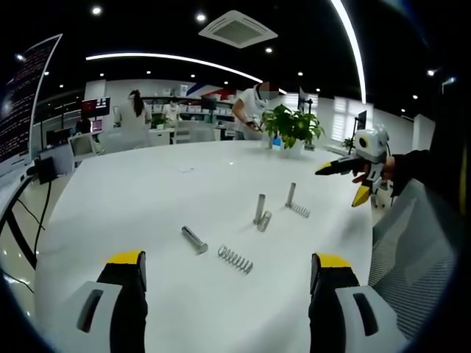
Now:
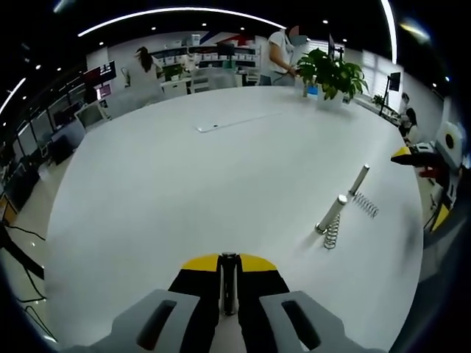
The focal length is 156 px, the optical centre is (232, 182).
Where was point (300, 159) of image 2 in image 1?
[249, 188]
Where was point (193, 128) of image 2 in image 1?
[173, 169]
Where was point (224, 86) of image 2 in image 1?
[203, 139]
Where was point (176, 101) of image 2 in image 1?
[160, 148]
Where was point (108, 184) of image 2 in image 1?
[109, 194]
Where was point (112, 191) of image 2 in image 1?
[113, 199]
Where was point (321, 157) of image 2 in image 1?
[266, 188]
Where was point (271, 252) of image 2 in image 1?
[218, 231]
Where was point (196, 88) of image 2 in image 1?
[178, 139]
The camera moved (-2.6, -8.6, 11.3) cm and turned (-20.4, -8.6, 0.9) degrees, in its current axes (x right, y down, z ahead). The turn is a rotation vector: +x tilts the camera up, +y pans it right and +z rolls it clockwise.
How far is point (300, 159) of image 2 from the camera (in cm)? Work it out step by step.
Same point in image 1: (249, 188)
Lens distortion: too large to triangulate
Depth by eye ≈ 28.3 cm
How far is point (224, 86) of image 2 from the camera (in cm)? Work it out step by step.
Same point in image 1: (203, 139)
Lens distortion: too large to triangulate
Depth by eye ≈ 211.4 cm
